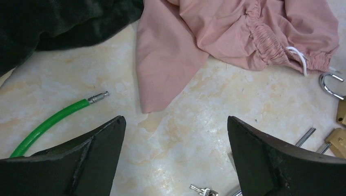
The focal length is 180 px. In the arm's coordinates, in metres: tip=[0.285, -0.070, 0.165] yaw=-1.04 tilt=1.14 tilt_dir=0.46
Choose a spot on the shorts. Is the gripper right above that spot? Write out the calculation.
Shorts: pixel (228, 36)
Going straight down, the gripper lands at: (161, 133)
Offset right in the picture ≈ 0.114 m
Offset up in the picture ≈ 0.171 m
Picture right, in the arm's axes = (cos(yaw), sin(yaw)) = (cos(-1.04), sin(-1.04)) = (0.506, -0.862)
Picture up, in the arm's axes = (-sin(yaw), cos(yaw)) = (0.862, 0.506)
Move = offset right * picture right + offset up * picture up = 0.114 * (0.506, -0.862) + 0.171 * (0.862, 0.506) = (0.205, -0.012) m
New position = tip + move = (0.285, -0.070) + (0.205, -0.012) = (0.490, -0.082) m
Length of the move = sqrt(0.205^2 + (-0.012)^2) = 0.205 m
Lined up (within 0.02 m)? 0.205 >= 0.02, so no
